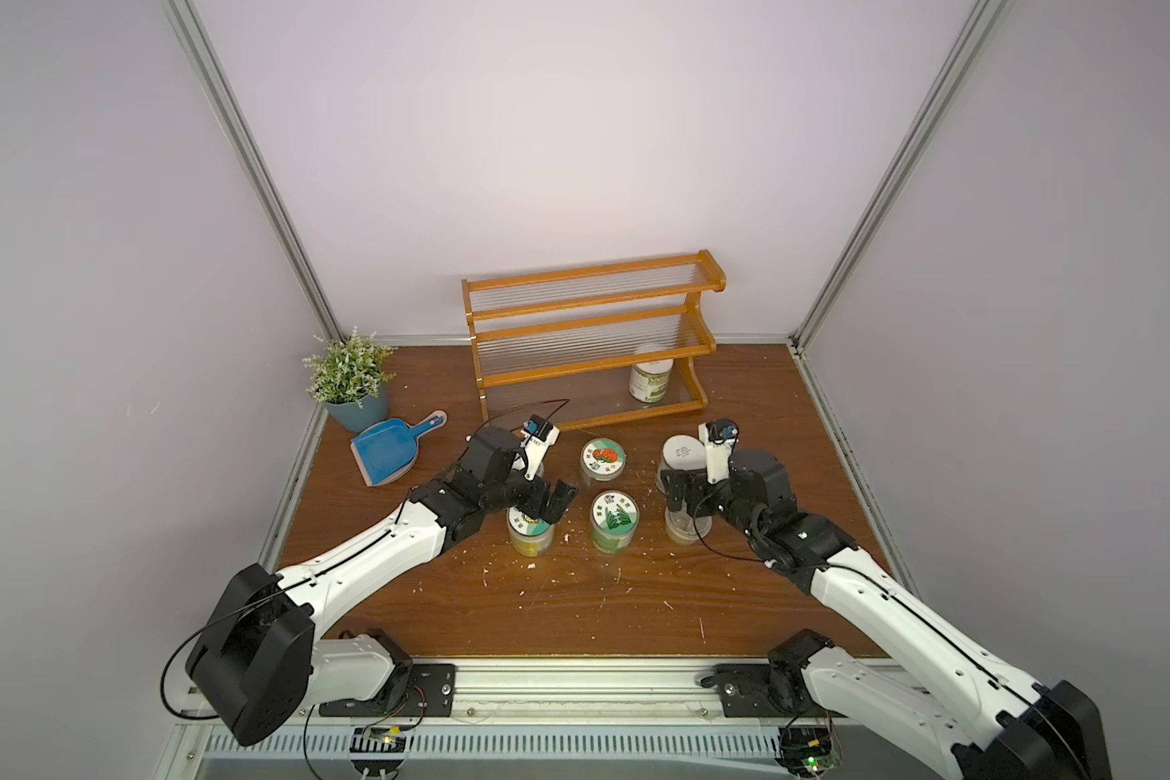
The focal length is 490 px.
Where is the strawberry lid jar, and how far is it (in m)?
(601, 459), 0.916 m
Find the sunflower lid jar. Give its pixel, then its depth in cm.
(529, 537), 82.7 cm
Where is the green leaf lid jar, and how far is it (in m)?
(614, 515), 0.845 m
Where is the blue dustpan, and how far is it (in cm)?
(384, 450), 102.8 cm
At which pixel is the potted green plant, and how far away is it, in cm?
(350, 375), 97.2 cm
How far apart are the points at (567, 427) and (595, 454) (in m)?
0.12
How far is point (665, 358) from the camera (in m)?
1.01
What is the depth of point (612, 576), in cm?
86.2
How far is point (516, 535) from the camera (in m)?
0.83
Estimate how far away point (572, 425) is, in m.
1.04
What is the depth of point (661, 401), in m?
1.09
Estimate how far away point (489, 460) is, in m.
0.62
